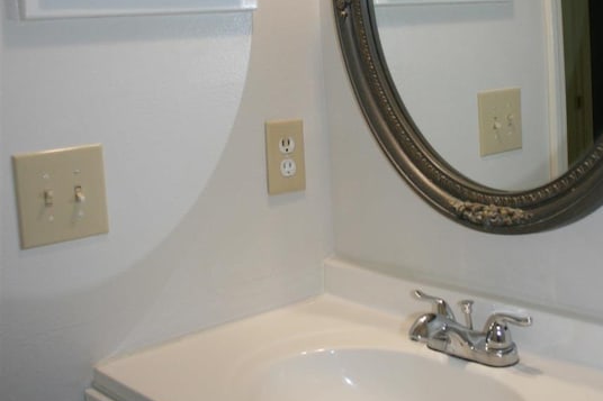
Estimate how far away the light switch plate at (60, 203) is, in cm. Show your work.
Endpoints: (55, 149), (65, 243)
True size ≈ 13.0 cm
Apparent size = √((65 - 55)² + (243 - 149)²) = 95 px
Focal length ≈ 880 px
Depth = focal length · true size / apparent size = 880 · 13.0 / 95 = 120.4 cm
